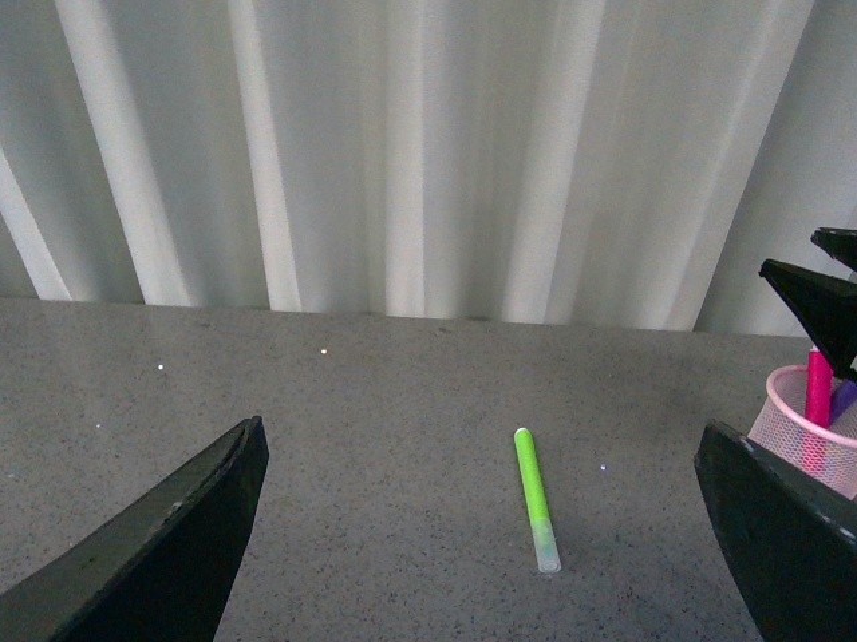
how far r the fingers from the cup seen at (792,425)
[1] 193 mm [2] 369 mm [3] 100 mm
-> [2] 369 mm
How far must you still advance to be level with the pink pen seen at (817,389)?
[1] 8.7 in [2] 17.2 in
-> [1] 8.7 in
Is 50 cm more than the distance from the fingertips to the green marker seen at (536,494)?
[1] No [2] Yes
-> [2] Yes
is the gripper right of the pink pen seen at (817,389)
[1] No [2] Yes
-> [1] No
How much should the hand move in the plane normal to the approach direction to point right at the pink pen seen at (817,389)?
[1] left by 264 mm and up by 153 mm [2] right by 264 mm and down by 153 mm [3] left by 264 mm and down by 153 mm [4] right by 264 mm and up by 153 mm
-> [2] right by 264 mm and down by 153 mm
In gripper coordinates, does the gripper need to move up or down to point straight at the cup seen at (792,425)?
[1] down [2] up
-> [1] down
